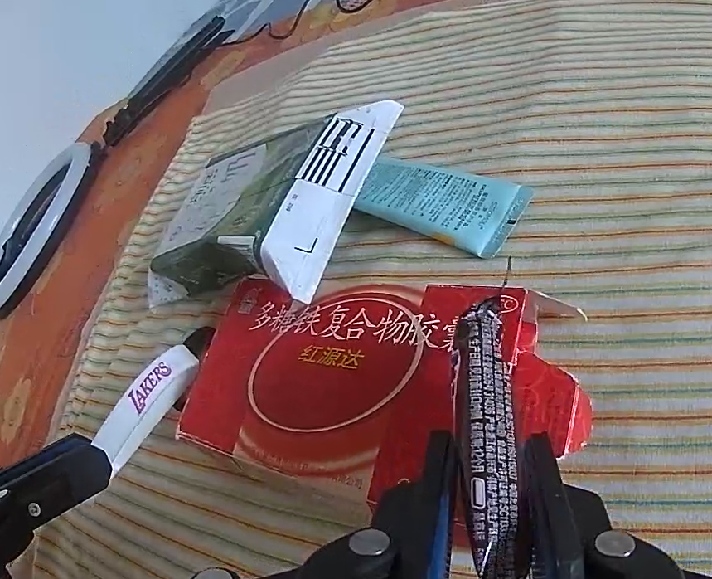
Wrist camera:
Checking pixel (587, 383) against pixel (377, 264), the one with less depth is pixel (587, 383).
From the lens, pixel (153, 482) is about 22 cm away.
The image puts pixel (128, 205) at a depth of 45 cm.
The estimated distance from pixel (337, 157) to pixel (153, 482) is 17 cm.
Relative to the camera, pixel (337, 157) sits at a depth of 20 cm.
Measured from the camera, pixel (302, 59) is 38 cm away.
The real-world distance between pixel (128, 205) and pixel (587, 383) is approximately 43 cm.
